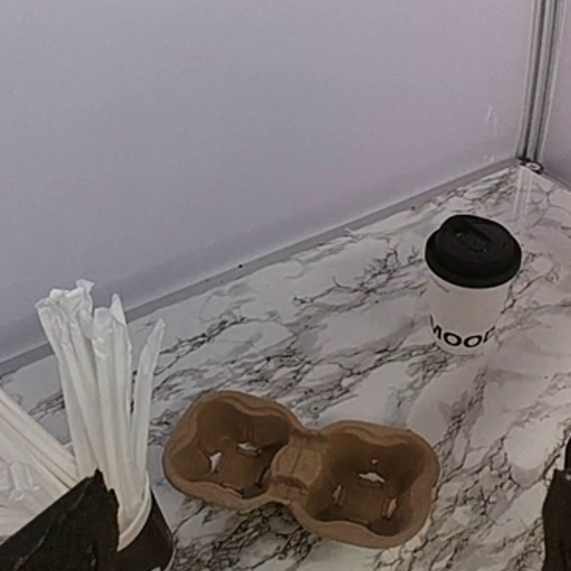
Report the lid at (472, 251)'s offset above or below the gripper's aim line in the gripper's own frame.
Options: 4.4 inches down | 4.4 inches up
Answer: 4.4 inches down
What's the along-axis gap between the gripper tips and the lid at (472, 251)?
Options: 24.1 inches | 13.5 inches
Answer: 13.5 inches
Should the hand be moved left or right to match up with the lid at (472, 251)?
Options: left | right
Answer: right
